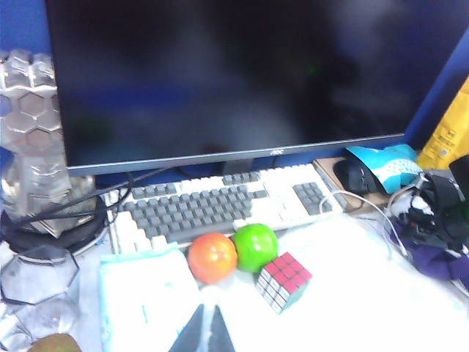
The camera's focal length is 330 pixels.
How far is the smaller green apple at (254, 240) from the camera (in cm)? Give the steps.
True size ≈ 7.0 cm
Endpoints: (251, 224), (261, 268)
Apparent size = √((261 − 251)² + (268 − 224)²) = 45 px
Distance from the camera = focal length × true size / apparent size = 330 × 7.0 / 45 = 51.3 cm
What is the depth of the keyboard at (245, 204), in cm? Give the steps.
True size ≈ 42.9 cm
Endpoints: (111, 223), (330, 193)
Apparent size = √((330 − 111)² + (223 − 193)²) = 221 px
Distance from the camera = focal length × true size / apparent size = 330 × 42.9 / 221 = 64.1 cm
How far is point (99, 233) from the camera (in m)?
0.538
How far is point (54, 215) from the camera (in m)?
0.421
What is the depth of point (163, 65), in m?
0.364
